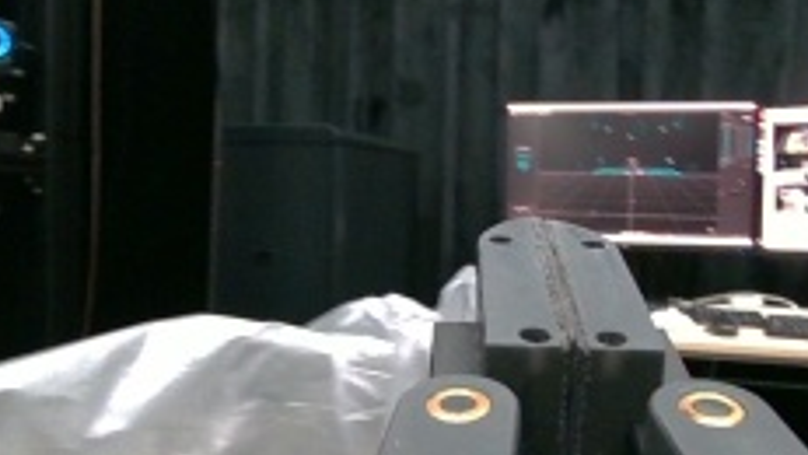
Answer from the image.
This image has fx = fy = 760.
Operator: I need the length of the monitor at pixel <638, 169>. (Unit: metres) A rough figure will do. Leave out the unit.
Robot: 0.60
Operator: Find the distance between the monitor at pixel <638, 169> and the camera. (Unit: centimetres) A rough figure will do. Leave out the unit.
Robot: 185
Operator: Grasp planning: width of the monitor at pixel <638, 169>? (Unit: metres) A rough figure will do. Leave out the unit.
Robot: 0.34
